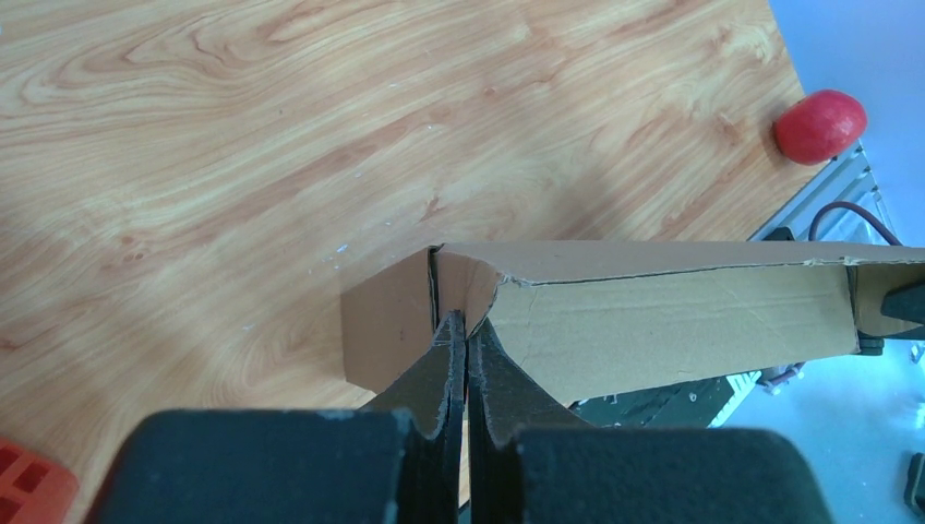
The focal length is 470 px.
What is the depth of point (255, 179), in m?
0.308
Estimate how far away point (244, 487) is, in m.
0.030
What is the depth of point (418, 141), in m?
0.358
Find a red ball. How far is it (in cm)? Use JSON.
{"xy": [824, 122], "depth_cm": 49.0}
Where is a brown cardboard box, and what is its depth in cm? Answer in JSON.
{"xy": [621, 317], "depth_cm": 20.0}
